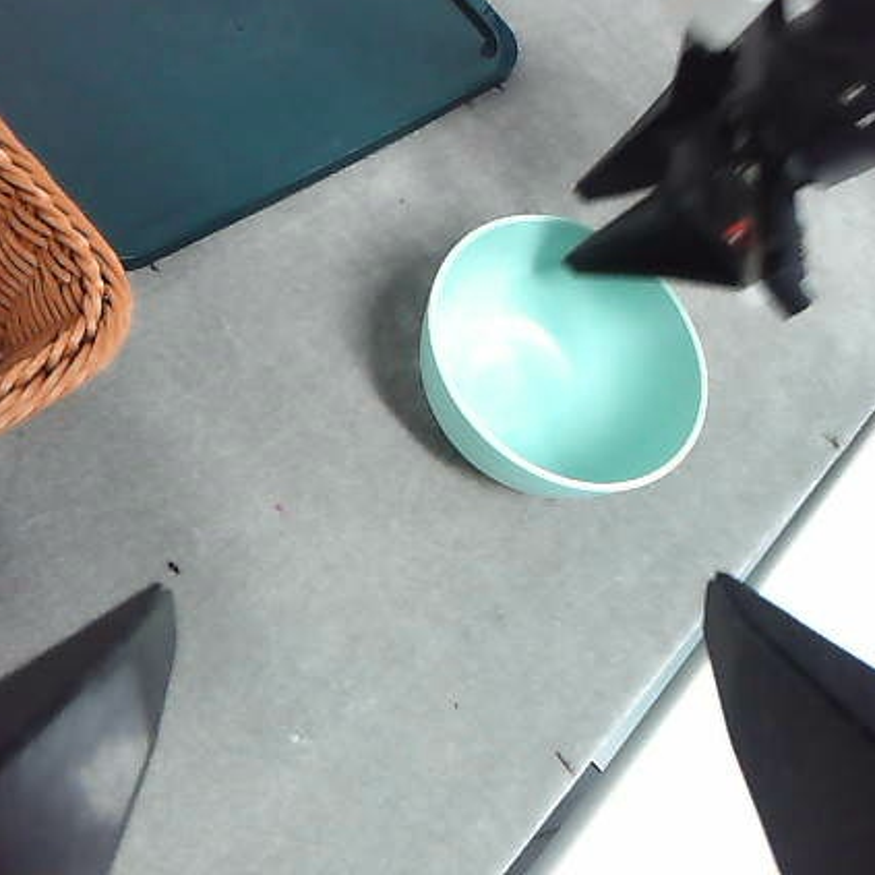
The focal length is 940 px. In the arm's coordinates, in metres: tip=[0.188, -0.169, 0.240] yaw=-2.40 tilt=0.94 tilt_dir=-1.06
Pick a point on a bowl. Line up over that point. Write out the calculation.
Bowl: pixel (563, 358)
Going straight down, the gripper lands at: (244, 815)
Gap right in the picture ≈ 0.123 m
Gap up in the picture ≈ 0.194 m
Picture right, in the arm's axes = (cos(yaw), sin(yaw)) = (cos(-2.40), sin(-2.40)) = (-0.737, -0.675)
Picture up, in the arm's axes = (-sin(yaw), cos(yaw)) = (0.675, -0.737)
Move = gap right × picture right + gap up × picture up = 0.123 × (-0.737, -0.675) + 0.194 × (0.675, -0.737) = (0.040, -0.226) m
Target = tip + move = (0.188, -0.169) + (0.040, -0.226) = (0.228, -0.395) m
Distance to move = √(0.040² + (-0.226)²) = 0.230 m
Lined up before the move (within 0.02 m)? 0.230 ≥ 0.02, so no
